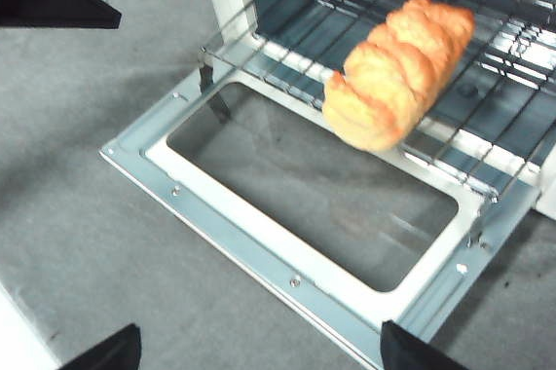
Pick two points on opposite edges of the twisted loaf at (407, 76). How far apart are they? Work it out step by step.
Real span ≈ 5.6 cm
Edge pixels: (365, 40), (434, 100)
Apparent span = sqrt((434 - 365)^2 + (100 - 40)^2) = 91 px
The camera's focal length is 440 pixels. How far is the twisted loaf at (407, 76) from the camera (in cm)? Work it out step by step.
Depth = focal length * real span / apparent span = 440 * 5.6 / 91 = 27.1 cm
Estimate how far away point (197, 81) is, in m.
0.387
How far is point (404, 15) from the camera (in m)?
0.268
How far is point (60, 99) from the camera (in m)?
0.463
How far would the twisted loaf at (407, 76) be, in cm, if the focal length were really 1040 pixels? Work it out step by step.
Depth = focal length * real span / apparent span = 1040 * 5.6 / 91 = 64.0 cm
